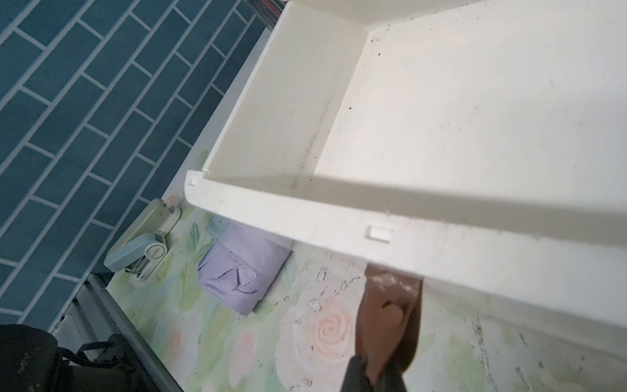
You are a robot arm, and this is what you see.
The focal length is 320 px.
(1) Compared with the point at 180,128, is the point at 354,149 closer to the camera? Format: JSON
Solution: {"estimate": true}
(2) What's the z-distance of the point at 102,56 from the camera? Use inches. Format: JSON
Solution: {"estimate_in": 22.9}
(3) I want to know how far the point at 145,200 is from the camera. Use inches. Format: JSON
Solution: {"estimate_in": 26.0}
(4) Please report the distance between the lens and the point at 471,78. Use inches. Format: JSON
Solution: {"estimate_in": 5.3}
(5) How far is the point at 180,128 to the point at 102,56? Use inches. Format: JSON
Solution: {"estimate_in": 6.1}
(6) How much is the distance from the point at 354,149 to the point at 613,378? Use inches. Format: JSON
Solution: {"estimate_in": 6.8}
